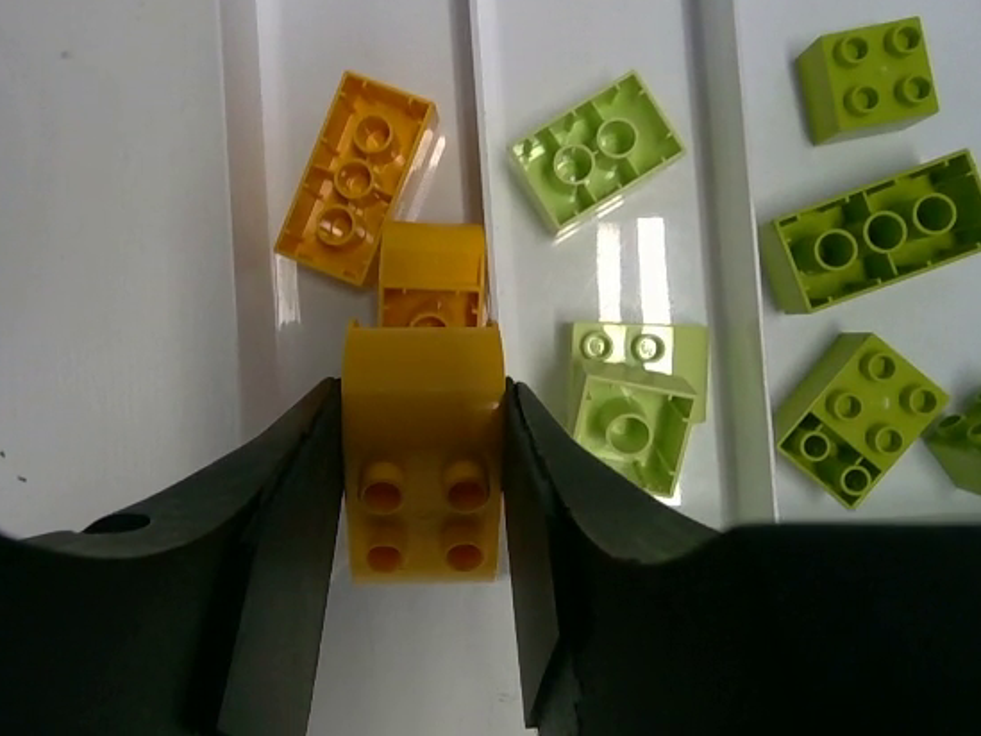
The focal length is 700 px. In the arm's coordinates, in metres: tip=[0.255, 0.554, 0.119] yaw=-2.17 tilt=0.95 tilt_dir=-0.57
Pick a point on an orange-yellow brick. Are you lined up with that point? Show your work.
Orange-yellow brick: at (424, 479)
Where the gripper would land, going straight down: (426, 397)
Error right in the picture: about 0.001 m
Error up in the picture: about -0.016 m
Picture right, in the arm's axes = (cos(yaw), sin(yaw)) = (cos(-2.17), sin(-2.17)) = (-0.564, -0.826)
Picture up, in the arm's axes = (-sin(yaw), cos(yaw)) = (0.826, -0.564)
Move = error right * picture right + error up * picture up = 0.001 * (-0.564, -0.826) + (-0.016) * (0.826, -0.564) = (-0.014, 0.008) m
Target = tip + move = (0.255, 0.554) + (-0.014, 0.008) = (0.241, 0.562) m
Length of the move = sqrt((-0.014)^2 + 0.008^2) = 0.016 m
Lined up (within 0.02 m)? 0.016 < 0.02, so yes
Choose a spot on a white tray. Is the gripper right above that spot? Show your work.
White tray: at (349, 40)
Where the gripper would land, going straight down: (426, 397)
Error right in the picture: about -0.037 m
Error up in the picture: about 0.122 m
Picture right, in the arm's axes = (cos(yaw), sin(yaw)) = (cos(-2.17), sin(-2.17)) = (-0.564, -0.826)
Picture up, in the arm's axes = (-sin(yaw), cos(yaw)) = (0.826, -0.564)
Move = error right * picture right + error up * picture up = -0.037 * (-0.564, -0.826) + 0.122 * (0.826, -0.564) = (0.122, -0.038) m
Target = tip + move = (0.255, 0.554) + (0.122, -0.038) = (0.377, 0.516) m
Length of the move = sqrt(0.122^2 + (-0.038)^2) = 0.128 m
Lined up (within 0.02 m)? 0.128 >= 0.02, so no
